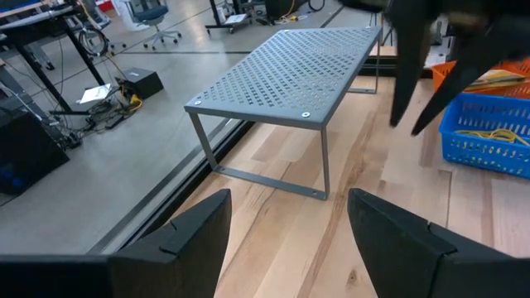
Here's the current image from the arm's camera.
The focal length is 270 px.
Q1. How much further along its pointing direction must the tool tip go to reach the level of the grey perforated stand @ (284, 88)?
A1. about 11.3 in

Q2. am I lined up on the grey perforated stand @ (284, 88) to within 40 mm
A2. yes

